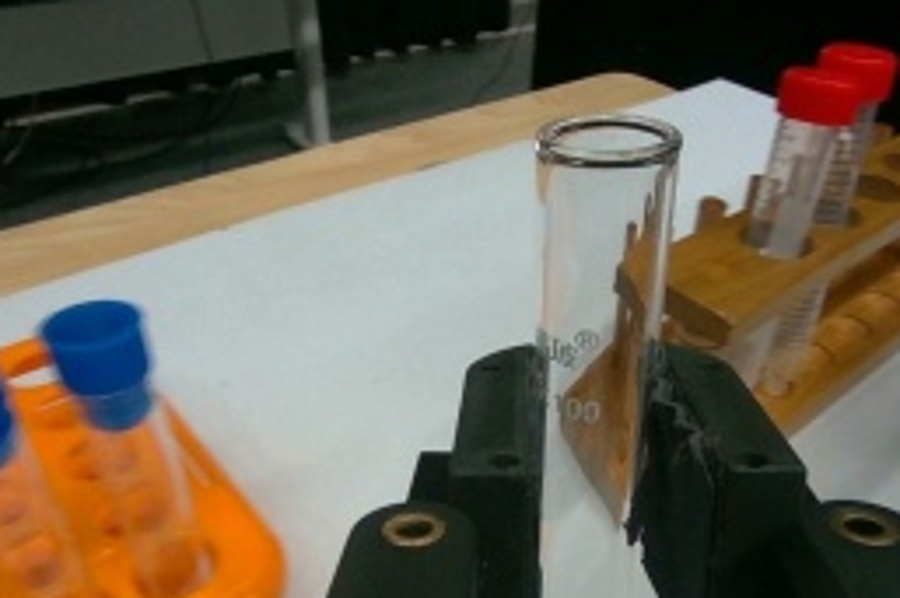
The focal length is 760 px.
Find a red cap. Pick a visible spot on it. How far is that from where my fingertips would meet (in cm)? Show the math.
Where the fingertips would meet: pixel (586, 436), depth ≈ 11.4 cm
Red cap: pixel (824, 96), depth ≈ 19.5 cm
Forward = object depth - fingertip depth = 19.5 - 11.4 = 8.1 cm
Right of the fingertips ≈ 6.8 cm
Down from the fingertips ≈ -8.2 cm
Total distance = √(forward² + right² + down²) = √(8.1² + 6.8² + (-8.2)²) = 13.4 cm
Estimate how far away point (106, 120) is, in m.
1.890
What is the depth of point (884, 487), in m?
0.269
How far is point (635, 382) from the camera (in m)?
0.082
